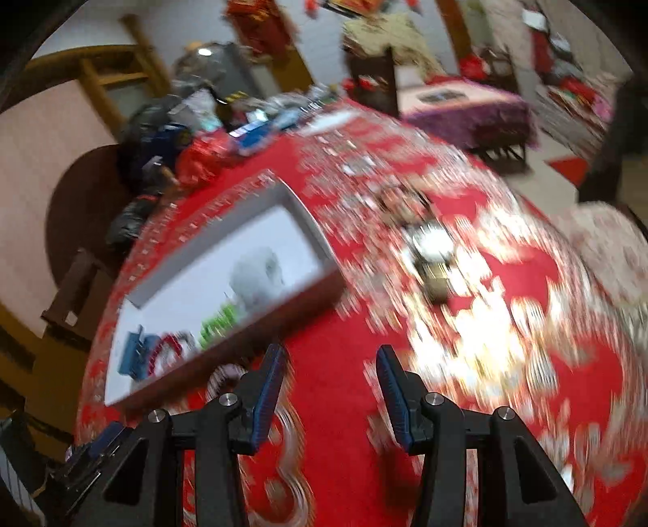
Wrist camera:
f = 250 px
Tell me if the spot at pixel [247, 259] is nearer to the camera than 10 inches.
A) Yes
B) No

A) Yes

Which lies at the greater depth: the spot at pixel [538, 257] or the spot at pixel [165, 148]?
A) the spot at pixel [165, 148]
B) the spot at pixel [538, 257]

A) the spot at pixel [165, 148]

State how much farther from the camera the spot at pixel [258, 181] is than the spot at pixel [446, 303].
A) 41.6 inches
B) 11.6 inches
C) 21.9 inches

B) 11.6 inches

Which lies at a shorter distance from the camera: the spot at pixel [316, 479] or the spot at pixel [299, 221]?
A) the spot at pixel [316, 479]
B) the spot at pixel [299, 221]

A) the spot at pixel [316, 479]

